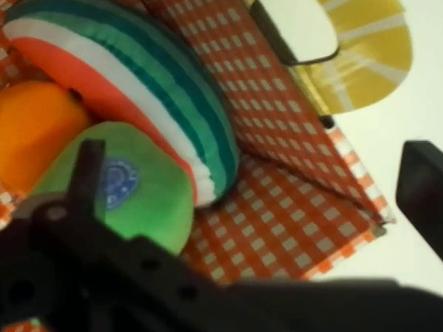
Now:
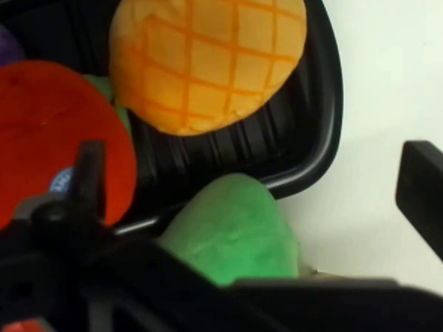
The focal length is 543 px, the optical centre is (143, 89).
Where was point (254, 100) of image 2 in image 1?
out of view
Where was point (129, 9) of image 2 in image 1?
out of view
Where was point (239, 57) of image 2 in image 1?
out of view
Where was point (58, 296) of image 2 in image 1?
on the gripper
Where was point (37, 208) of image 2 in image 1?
on the gripper
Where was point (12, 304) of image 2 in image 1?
on the gripper
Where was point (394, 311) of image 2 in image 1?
on the gripper
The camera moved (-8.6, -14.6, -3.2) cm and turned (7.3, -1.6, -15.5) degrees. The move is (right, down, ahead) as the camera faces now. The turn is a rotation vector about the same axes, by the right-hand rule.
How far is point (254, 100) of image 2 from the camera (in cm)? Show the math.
Match in image 1: out of view, so can't triangulate
Depth ~ 23.9 cm
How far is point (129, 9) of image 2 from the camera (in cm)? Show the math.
Match in image 1: out of view, so can't triangulate
Depth ~ 23.5 cm
